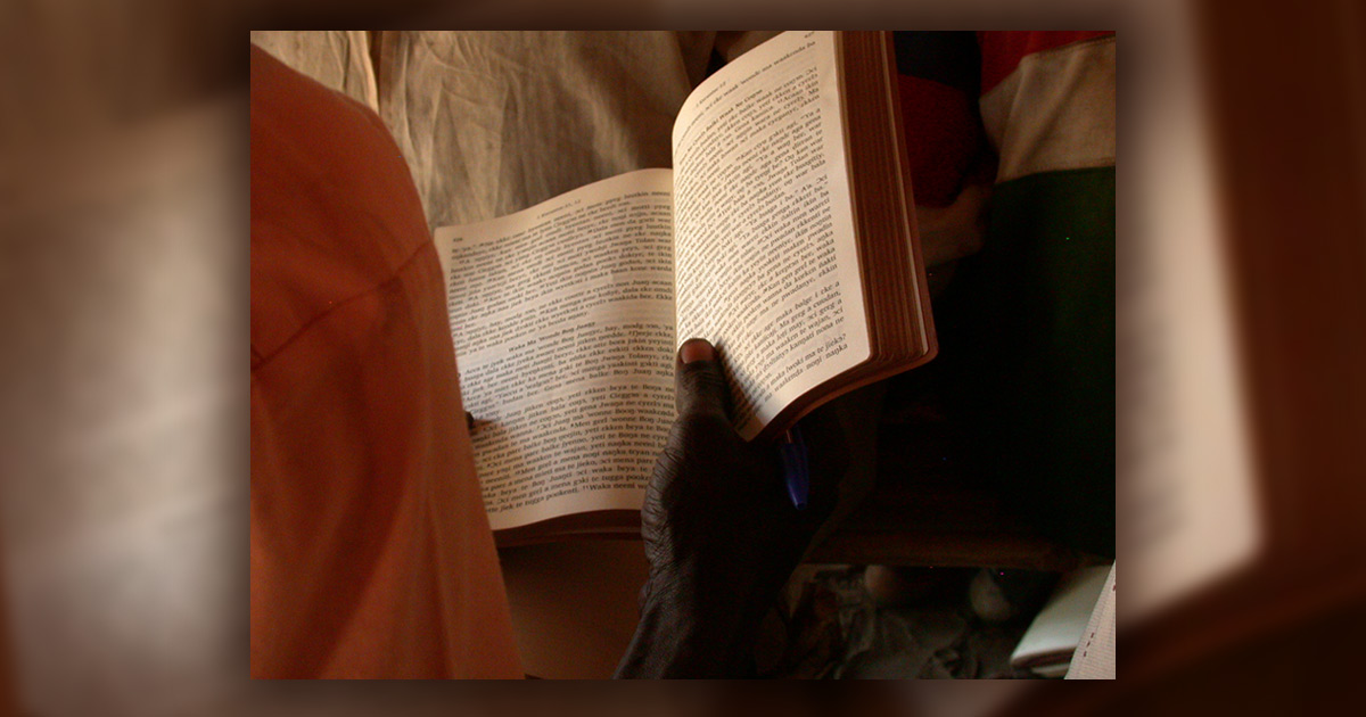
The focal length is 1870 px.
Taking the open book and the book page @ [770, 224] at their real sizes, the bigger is the open book.
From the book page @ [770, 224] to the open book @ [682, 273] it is 5.1 cm.
